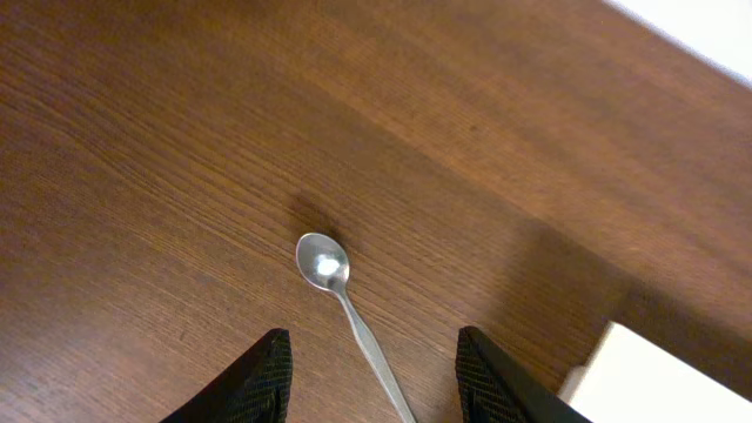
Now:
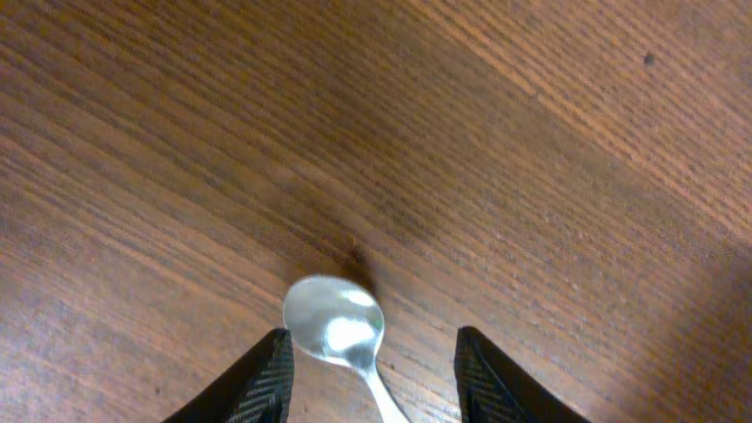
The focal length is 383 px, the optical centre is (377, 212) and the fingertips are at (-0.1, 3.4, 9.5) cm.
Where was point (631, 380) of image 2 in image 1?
[488, 297]
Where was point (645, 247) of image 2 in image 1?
[485, 222]
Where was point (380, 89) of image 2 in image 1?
[341, 149]
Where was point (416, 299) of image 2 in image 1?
[366, 253]
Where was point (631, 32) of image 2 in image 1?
[461, 117]
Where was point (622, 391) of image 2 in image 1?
[484, 304]
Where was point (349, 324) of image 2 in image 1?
[330, 265]
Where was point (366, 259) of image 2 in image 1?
[337, 232]
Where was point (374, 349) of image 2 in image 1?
[344, 279]
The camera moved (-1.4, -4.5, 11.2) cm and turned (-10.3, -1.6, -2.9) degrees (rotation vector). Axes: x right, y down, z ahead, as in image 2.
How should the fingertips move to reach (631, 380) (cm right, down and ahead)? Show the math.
Same point in image 1: (488, 297)
Lens distortion: small
With the camera's turn undone = (488, 297) rotated by (10.3, 1.6, 2.9) degrees = (494, 233)
Shift in y = 233 − 380 = -147 px
Pixels from centre = 233 − 212 = 21 px
Depth = (focal length × move down − pixels from centre × move ahead) / shift = (383 × (-4.5) − 21 × 11.2) / (-147) = (-1723.5 − 235.2) / (-147) = -1958.7 / (-147) = 13.3 cm
Right of the camera = (x − centre x) × depth / focal length = (631 − 377) × 13.3 / 383 = 8.8 cm
Down from the camera = (y − centre y) × depth / focal length = (380 − 212) × 13.3 / 383 = 5.8 cm
From the fingertips = (right, down, depth) − fingertips = (8.8, 5.8, 13.3) − (-0.1, 3.4, 9.5) = (8.9, 2.4, 3.8) cm
Between the fingers? no
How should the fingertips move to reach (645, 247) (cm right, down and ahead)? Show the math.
Same point in image 1: (485, 222)
Lens distortion: small
With the camera's turn undone = (485, 222) rotated by (10.3, 1.6, 2.9) degrees = (499, 158)
Shift in x = 499 − 645 = -146 px
Pixels from centre = 499 − 377 = 122 px
Depth = (focal length × move right − pixels from centre × move ahead) / shift = (383 × (-1.4) − 122 × 11.2) / (-146) = (-536.2 − 1366.4) / (-146) = -1902.6 / (-146) = 13.0 cm
Right of the camera = (x − centre x) × depth / focal length = (645 − 377) × 13.0 / 383 = 9.1 cm
Down from the camera = (y − centre y) × depth / focal length = (247 − 212) × 13.0 / 383 = 1.2 cm
From the fingertips = (right, down, depth) − fingertips = (9.1, 1.2, 13.0) − (-0.1, 3.4, 9.5) = (9.2, -2.2, 3.5) cm
Between the fingers? no
